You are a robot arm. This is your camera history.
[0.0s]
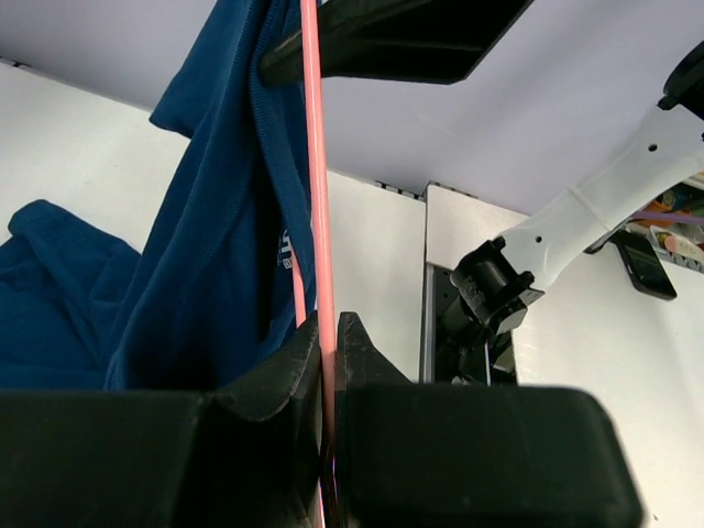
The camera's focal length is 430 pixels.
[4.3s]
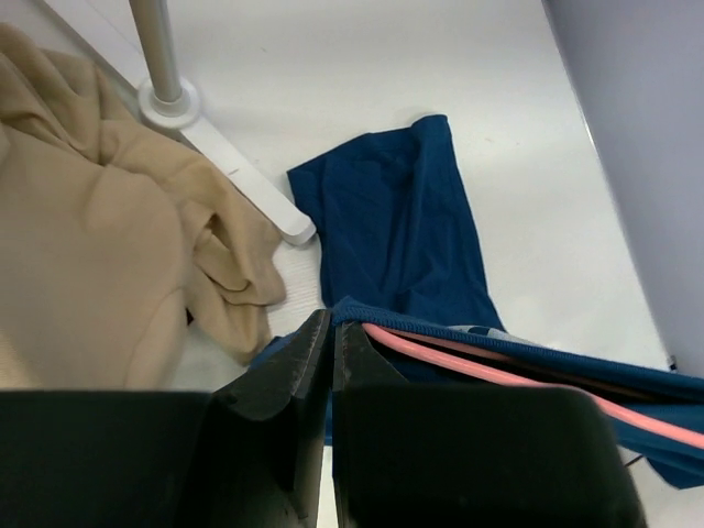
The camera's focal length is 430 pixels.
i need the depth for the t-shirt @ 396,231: 0.480 m
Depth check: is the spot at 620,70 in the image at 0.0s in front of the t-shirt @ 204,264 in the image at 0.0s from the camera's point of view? no
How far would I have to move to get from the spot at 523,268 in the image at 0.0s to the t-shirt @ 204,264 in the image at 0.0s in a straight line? 0.338 m
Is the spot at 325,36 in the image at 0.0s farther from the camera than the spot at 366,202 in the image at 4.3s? no
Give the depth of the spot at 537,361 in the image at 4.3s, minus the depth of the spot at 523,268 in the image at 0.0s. -0.282 m
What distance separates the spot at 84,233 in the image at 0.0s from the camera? 0.468 m
